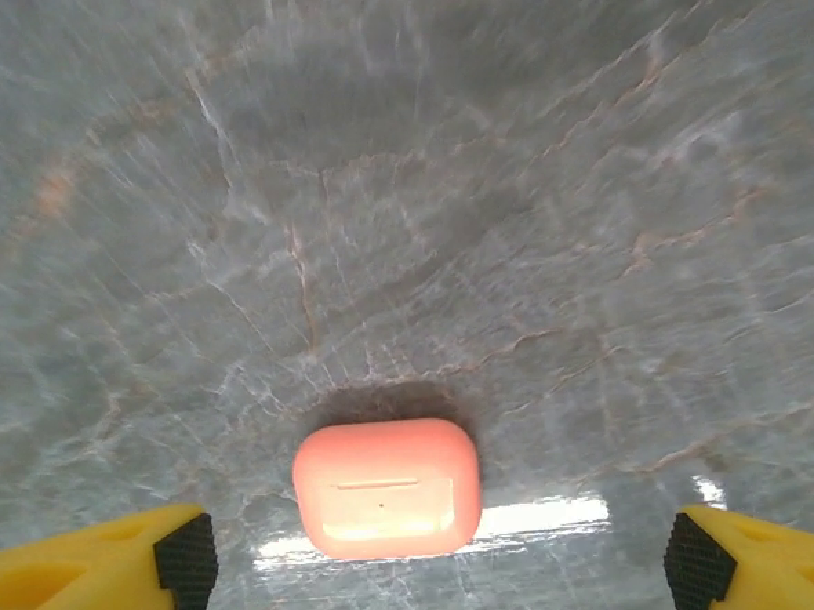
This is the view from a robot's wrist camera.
(1) Does the extended centerline of the gripper come within 1 inch of the pink case @ [388, 486]? (Y/N)
Solution: N
(2) How far should I advance the hand so its fingertips are level with the pink case @ [388, 486]? Roughly is fine.
Solution: Approx. 2 inches.
